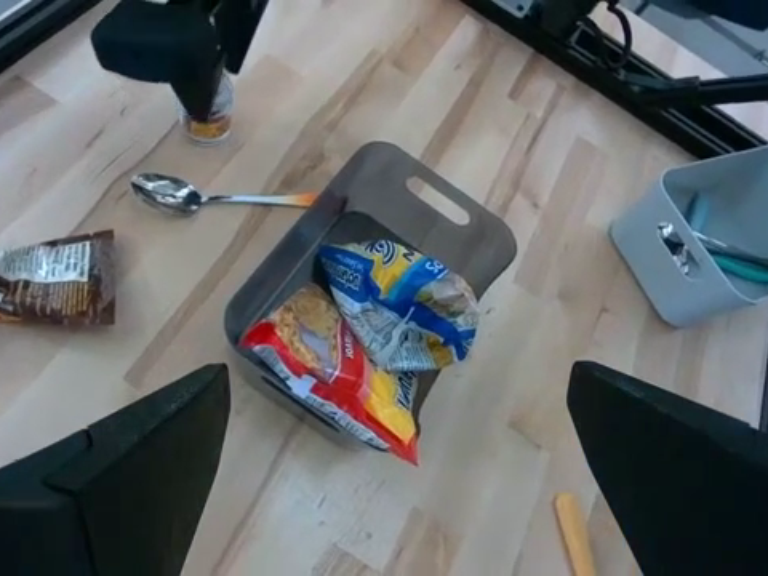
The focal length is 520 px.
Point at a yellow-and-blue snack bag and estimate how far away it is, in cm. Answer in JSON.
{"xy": [405, 301], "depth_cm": 31.6}
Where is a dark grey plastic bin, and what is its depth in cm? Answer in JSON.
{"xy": [367, 208], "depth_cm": 44.3}
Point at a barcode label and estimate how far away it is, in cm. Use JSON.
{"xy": [42, 264], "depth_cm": 34.7}
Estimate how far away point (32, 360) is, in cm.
33.9
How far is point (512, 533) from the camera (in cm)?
38.2
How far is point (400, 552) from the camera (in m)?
0.36
